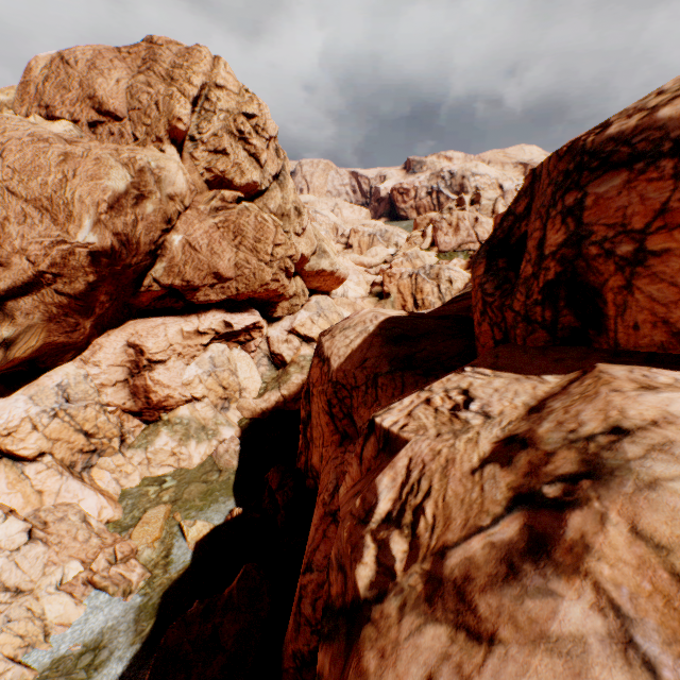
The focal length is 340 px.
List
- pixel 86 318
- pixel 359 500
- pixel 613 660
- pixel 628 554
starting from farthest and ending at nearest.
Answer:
pixel 86 318 → pixel 359 500 → pixel 628 554 → pixel 613 660

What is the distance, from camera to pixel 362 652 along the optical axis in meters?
4.16

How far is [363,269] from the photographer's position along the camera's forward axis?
59219mm

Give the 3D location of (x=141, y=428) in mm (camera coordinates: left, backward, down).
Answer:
(17530, -30078, 7849)

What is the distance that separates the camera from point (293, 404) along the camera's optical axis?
35.2 metres

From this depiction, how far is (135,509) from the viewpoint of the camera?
2511 cm

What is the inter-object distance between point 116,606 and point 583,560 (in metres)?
24.1

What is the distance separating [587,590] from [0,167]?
29637 mm

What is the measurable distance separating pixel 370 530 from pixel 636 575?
3.54 metres

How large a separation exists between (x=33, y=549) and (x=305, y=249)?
1262 inches

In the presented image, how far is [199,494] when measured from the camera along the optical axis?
2572 centimetres

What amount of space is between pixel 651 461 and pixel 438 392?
192 inches

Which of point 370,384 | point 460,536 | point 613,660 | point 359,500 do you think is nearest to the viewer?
point 613,660

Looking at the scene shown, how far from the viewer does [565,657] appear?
10.0ft

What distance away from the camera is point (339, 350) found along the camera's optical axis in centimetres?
1877

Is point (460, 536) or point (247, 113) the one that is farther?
point (247, 113)

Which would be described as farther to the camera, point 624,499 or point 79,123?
point 79,123

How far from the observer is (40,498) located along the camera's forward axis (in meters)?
22.8

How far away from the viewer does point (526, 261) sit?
9984mm

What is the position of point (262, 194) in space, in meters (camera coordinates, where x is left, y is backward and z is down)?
(8.25, -36.41, -15.53)

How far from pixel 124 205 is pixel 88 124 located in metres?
11.9

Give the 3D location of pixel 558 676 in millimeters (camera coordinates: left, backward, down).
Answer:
(-1918, -2986, 2954)

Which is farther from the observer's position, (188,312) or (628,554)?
(188,312)
